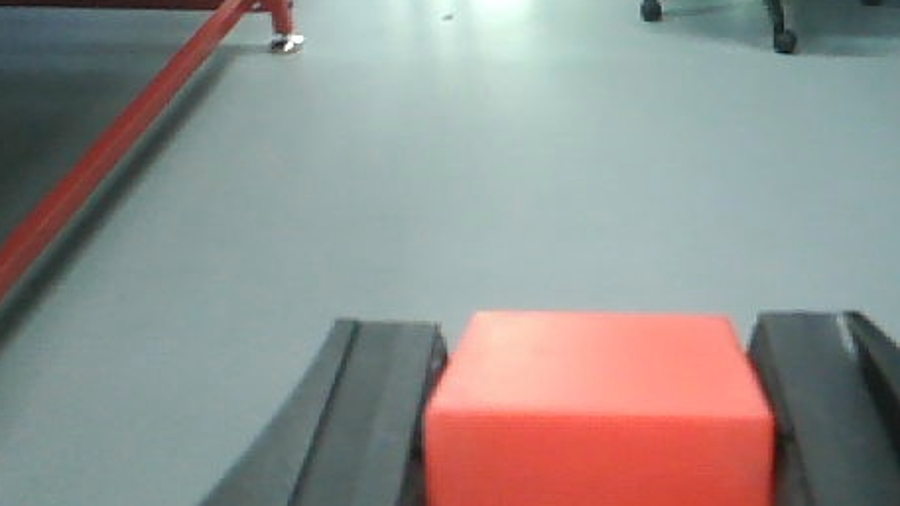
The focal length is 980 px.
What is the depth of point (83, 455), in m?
1.398
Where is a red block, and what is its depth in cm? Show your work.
Pixel: (597, 443)
Edges: (428, 466), (771, 466)
Size in pixels = 771 - 428 = 343 px
Actual size ~ 3.1 cm
Distance = focal length * actual size / size in pixels = 980 * 3.1 / 343 = 8.9 cm
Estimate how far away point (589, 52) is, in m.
2.400
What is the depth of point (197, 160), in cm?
203.9
